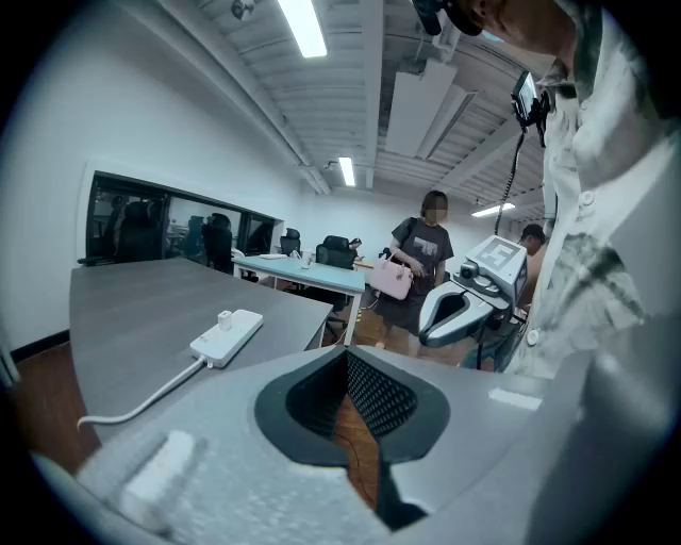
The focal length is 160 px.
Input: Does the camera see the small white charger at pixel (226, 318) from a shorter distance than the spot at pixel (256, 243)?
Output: yep
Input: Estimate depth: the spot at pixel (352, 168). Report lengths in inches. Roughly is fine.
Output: approx. 93 inches
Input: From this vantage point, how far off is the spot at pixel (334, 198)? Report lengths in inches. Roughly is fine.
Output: approx. 158 inches
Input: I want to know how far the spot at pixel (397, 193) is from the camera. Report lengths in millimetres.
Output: approx. 3779 millimetres
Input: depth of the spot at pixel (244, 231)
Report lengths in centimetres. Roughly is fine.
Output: approx. 260 centimetres
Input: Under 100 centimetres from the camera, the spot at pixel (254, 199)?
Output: nope
